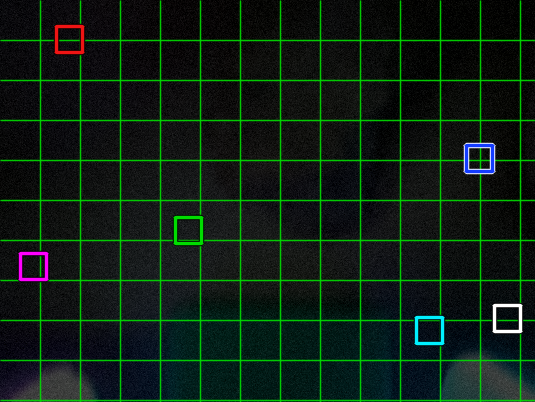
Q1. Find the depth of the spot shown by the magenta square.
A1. ~7.5 centimeters

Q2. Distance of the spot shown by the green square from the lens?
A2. ~7.5 centimeters

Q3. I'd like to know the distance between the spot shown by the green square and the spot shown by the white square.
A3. ~5.1 centimeters

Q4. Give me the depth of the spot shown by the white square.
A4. ~7.2 centimeters

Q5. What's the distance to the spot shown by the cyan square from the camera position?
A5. ~7.3 centimeters

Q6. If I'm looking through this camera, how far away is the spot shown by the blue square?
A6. ~7.5 centimeters

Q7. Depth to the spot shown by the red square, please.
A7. ~7.4 centimeters

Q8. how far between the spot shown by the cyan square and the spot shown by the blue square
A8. ~2.8 centimeters

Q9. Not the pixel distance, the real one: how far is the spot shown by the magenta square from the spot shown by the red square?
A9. ~3.7 centimeters

